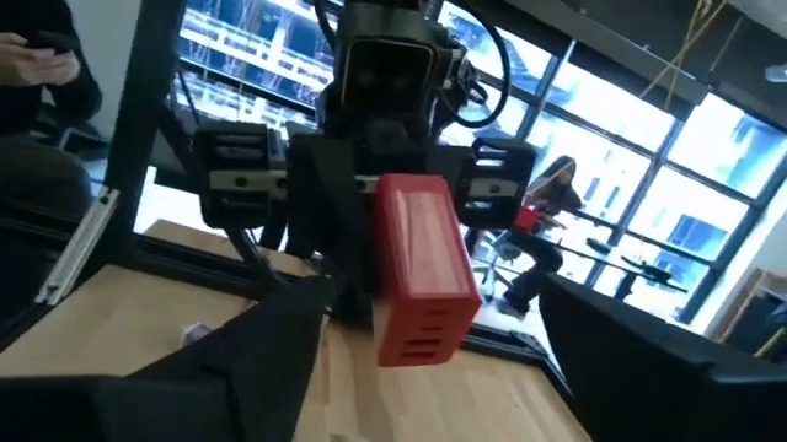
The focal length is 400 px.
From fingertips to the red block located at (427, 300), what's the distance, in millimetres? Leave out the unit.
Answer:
12
